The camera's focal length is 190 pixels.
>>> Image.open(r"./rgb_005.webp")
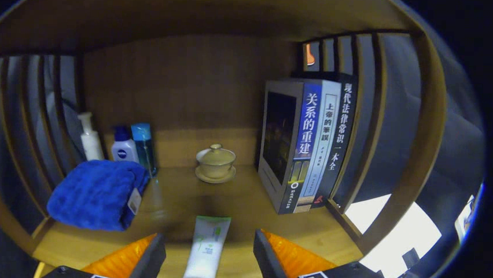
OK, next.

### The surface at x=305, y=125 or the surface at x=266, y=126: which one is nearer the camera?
surface at x=305, y=125

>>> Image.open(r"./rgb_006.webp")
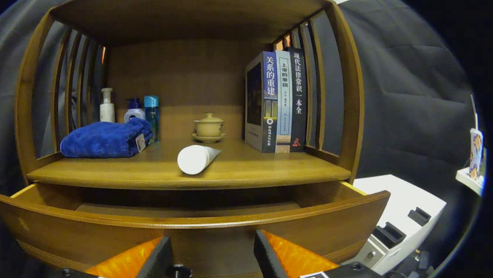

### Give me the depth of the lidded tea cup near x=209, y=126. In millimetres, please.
464

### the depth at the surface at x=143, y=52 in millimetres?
474

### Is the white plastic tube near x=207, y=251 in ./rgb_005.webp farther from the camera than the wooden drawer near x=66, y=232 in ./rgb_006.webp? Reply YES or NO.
YES

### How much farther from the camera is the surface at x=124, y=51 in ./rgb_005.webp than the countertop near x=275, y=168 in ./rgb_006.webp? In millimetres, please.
46

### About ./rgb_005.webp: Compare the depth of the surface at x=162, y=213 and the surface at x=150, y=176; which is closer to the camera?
surface at x=162, y=213

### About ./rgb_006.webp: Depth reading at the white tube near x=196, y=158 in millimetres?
227

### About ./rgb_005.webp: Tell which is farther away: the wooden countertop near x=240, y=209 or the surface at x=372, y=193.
surface at x=372, y=193

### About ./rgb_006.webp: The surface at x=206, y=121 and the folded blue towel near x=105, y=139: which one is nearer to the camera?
folded blue towel near x=105, y=139

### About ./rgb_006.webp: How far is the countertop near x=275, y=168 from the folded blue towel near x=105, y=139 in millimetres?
296

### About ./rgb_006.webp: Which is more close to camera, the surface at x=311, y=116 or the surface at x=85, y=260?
surface at x=85, y=260

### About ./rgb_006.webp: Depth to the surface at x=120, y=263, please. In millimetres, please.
69

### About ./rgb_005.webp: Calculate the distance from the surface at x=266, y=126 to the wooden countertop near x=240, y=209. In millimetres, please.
196

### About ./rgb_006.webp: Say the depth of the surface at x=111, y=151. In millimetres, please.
272

